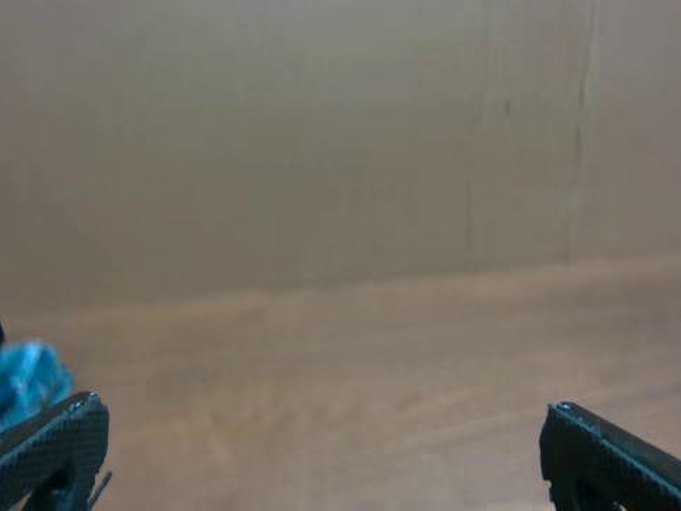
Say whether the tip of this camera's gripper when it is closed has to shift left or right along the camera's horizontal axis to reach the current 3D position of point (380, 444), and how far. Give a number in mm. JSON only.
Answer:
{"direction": "right", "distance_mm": 35}

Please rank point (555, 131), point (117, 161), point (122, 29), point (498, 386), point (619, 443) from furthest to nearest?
point (555, 131) > point (117, 161) > point (122, 29) > point (498, 386) > point (619, 443)

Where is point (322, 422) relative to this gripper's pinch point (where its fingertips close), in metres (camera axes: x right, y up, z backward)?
(-0.012, -0.108, -0.296)

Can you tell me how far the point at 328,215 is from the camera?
0.613 metres

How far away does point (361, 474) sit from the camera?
0.338 metres

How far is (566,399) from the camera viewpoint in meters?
0.398

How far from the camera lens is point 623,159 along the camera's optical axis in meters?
0.629

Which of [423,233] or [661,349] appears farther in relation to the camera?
[423,233]

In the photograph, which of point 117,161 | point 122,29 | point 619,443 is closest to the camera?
point 619,443

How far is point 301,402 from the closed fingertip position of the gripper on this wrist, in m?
0.338

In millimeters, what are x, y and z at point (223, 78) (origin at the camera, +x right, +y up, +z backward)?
(-140, 210, -545)

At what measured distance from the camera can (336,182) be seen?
0.599 metres

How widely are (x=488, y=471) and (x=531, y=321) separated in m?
0.232

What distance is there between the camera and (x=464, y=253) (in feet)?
2.128

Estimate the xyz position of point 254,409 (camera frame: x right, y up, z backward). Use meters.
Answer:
(-0.078, -0.139, -0.412)

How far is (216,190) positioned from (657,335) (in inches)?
20.67

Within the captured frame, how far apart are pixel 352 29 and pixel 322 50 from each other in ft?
0.139

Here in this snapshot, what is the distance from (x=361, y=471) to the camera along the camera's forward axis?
33.9cm

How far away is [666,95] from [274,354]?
1.962ft

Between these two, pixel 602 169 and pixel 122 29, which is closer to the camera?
pixel 122 29

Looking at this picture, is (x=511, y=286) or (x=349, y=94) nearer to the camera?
(x=349, y=94)

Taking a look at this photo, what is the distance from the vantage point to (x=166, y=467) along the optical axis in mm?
354

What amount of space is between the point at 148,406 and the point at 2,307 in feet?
1.150

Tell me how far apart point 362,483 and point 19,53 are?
58.0 centimetres

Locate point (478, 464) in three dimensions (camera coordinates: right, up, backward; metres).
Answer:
(0.101, -0.154, -0.339)

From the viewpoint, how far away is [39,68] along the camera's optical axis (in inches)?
20.49

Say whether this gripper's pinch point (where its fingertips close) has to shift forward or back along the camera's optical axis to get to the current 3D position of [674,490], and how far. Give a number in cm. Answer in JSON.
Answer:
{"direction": "back", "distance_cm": 3.2}
